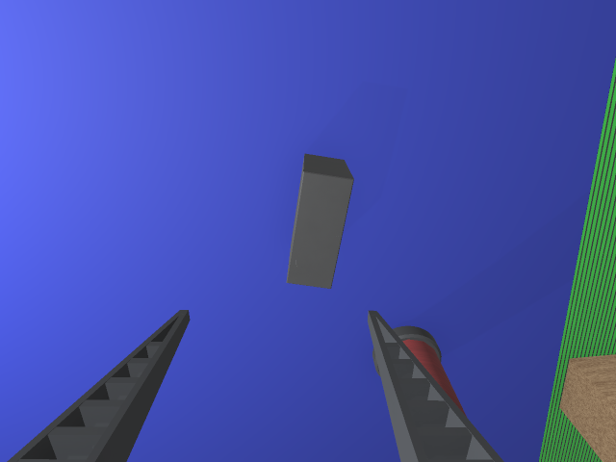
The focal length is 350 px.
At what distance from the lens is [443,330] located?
470 millimetres

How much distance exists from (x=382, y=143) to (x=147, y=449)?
1.937 ft

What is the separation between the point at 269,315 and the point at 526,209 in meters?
0.342

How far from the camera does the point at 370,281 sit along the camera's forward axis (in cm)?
44.1

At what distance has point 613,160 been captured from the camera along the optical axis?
1.143 m

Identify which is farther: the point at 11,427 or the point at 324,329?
the point at 11,427

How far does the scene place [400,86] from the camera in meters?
0.355

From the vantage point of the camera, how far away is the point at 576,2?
32.7cm

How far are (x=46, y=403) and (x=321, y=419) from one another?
16.42 inches

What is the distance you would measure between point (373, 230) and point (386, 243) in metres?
0.024

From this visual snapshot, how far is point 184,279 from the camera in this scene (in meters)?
0.441

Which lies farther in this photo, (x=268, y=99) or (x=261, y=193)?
(x=261, y=193)

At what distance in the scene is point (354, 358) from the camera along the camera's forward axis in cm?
48.8

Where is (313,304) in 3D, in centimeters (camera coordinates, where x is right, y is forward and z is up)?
(0.7, 45.5, -9.7)

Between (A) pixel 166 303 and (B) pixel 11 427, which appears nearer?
(A) pixel 166 303

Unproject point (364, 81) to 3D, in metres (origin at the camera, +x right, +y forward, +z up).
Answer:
(0.057, 0.353, 0.153)

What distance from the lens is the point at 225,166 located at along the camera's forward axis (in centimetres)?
38.7
